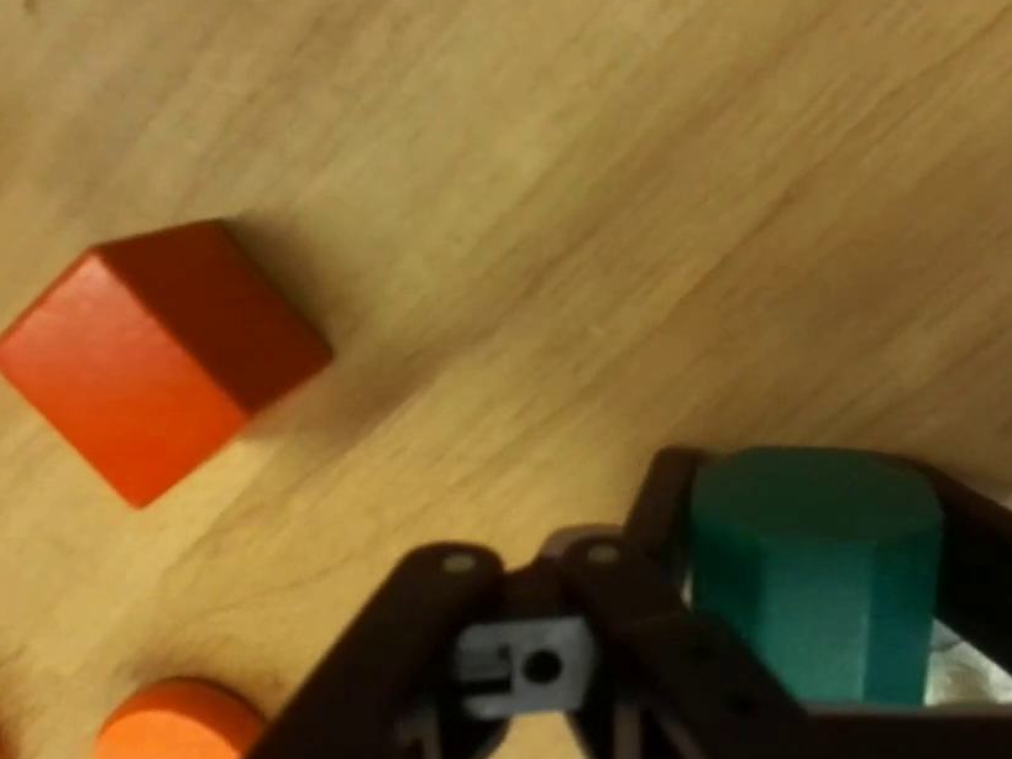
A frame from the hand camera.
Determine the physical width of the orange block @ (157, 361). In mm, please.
41 mm
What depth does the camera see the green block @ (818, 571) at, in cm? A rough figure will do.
13 cm
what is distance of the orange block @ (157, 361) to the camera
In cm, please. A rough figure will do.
13 cm
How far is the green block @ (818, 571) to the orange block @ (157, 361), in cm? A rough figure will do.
10 cm
